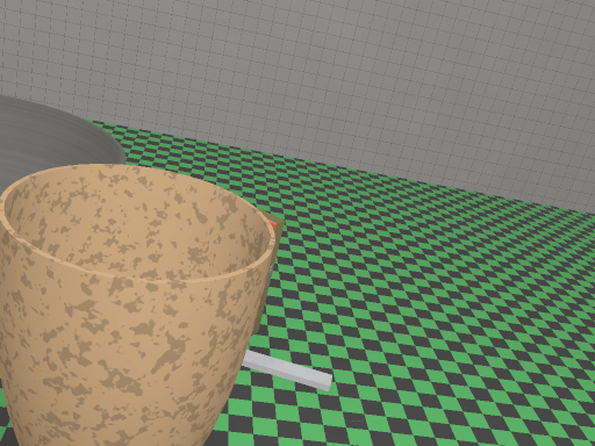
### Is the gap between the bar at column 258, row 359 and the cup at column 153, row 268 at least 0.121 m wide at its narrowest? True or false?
False.

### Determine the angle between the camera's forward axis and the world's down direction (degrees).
67

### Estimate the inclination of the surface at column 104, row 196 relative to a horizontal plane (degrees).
90

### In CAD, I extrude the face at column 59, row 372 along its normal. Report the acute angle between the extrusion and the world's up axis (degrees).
86

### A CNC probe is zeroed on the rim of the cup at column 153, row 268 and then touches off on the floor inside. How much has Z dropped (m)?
0.109

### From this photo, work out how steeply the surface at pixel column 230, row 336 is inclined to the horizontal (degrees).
89

